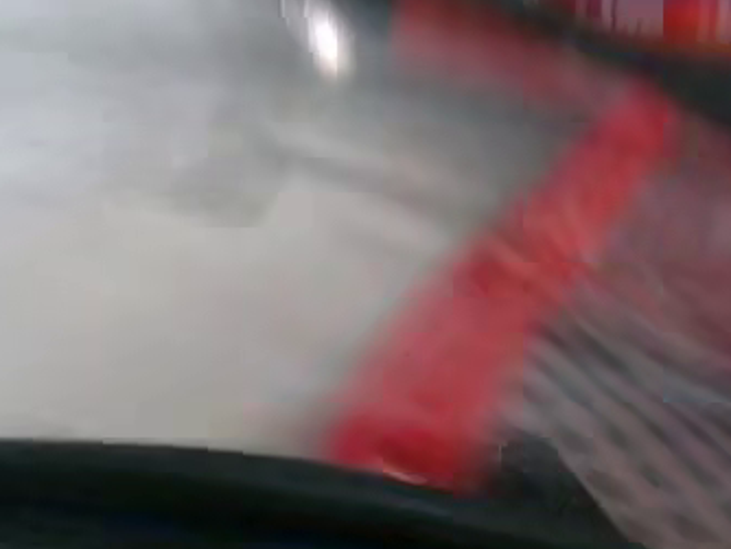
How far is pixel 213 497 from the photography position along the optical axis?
0.104 m

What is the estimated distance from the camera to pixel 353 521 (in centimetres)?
10.1

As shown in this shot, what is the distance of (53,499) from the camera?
0.107 meters

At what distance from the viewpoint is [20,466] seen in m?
0.108

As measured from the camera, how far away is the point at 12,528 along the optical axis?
10.5cm
